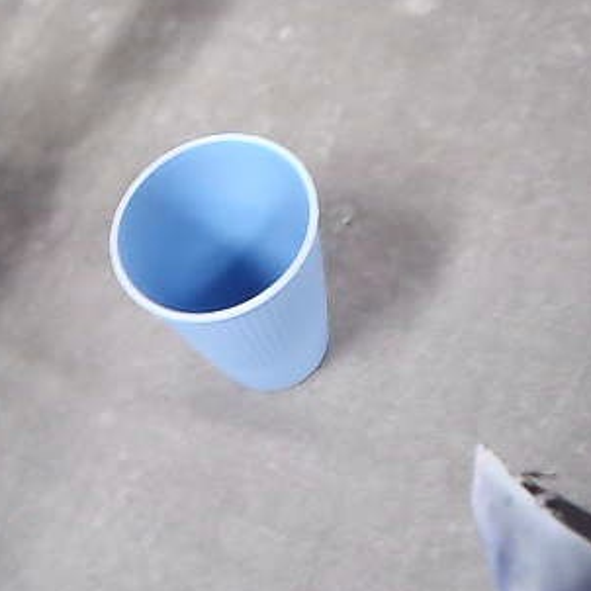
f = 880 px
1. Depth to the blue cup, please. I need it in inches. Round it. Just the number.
15
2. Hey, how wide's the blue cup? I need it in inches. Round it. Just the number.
3
